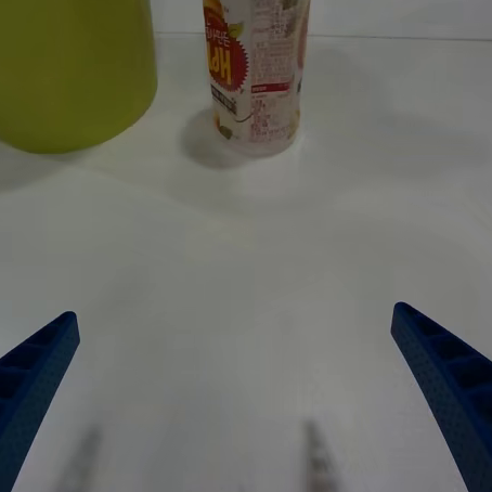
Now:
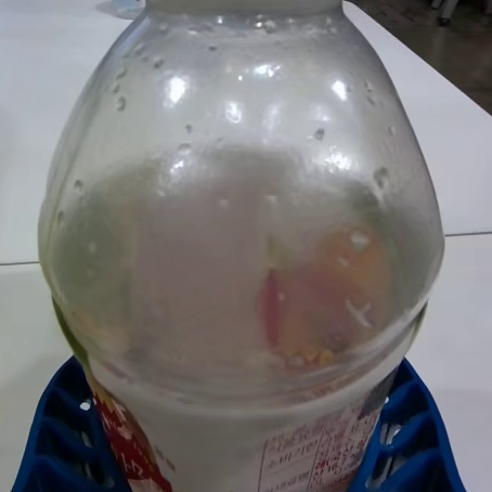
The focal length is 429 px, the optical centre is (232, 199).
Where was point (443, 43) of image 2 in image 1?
out of view
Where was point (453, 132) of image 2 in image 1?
out of view
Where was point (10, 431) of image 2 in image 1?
[178, 95]
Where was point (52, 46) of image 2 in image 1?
out of view
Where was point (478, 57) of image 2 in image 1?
out of view
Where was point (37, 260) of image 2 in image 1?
[186, 32]
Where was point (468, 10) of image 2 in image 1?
out of view
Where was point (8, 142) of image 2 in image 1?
out of view
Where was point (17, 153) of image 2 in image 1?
out of view
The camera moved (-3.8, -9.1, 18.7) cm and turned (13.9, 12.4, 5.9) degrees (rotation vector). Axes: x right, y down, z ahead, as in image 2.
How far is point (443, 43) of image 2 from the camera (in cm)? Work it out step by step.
Match in image 1: out of view, so can't triangulate
Estimated depth: about 279.1 cm
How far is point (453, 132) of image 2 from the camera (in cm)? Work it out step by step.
Match in image 1: out of view, so can't triangulate
Estimated depth: about 40.9 cm
